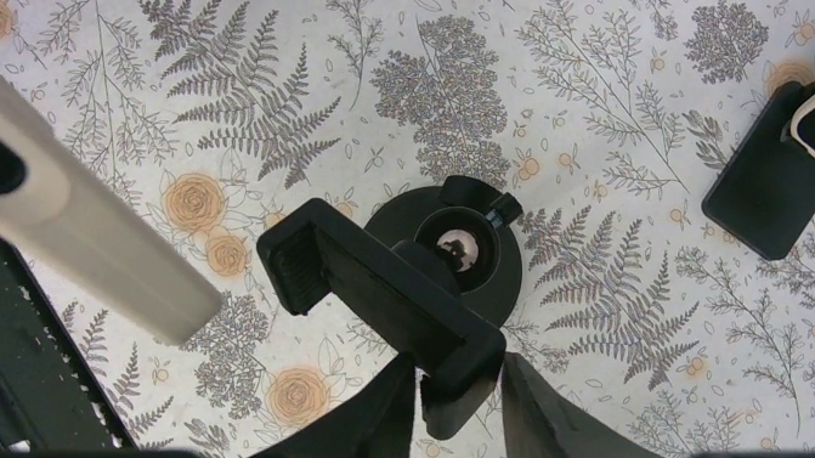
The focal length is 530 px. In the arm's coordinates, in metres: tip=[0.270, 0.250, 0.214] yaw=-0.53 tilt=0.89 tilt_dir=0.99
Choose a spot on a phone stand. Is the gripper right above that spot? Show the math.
Phone stand: pixel (769, 191)
Spot straight below the gripper: (458, 362)
Error right in the picture ≈ 0.230 m
Error up in the picture ≈ 0.096 m
Picture right, in the arm's axes = (cos(yaw), sin(yaw)) = (cos(-0.53), sin(-0.53)) = (0.863, -0.506)
Picture up, in the arm's axes = (-sin(yaw), cos(yaw)) = (0.506, 0.863)
Move = error right · picture right + error up · picture up = 0.230 · (0.863, -0.506) + 0.096 · (0.506, 0.863) = (0.247, -0.034) m
Target = tip + move = (0.270, 0.250) + (0.247, -0.034) = (0.517, 0.216) m
Distance to move = √(0.247² + (-0.034)²) = 0.249 m
Lined up (within 0.02 m)? 0.249 ≥ 0.02, so no
